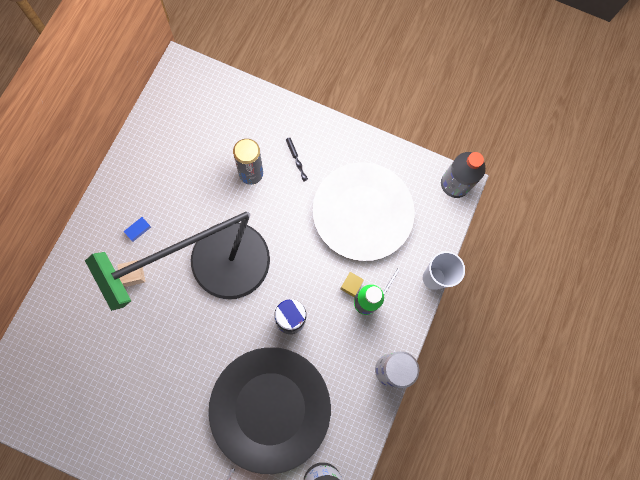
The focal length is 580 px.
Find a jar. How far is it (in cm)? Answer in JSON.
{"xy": [290, 316], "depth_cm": 108.3}
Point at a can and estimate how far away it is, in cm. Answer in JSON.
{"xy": [248, 161], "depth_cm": 112.0}
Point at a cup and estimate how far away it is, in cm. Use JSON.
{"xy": [444, 271], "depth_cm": 120.7}
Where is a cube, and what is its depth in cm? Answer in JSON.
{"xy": [132, 277], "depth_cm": 115.1}
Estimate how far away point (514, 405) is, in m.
1.849
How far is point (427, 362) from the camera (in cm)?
186.8
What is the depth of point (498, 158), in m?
2.043
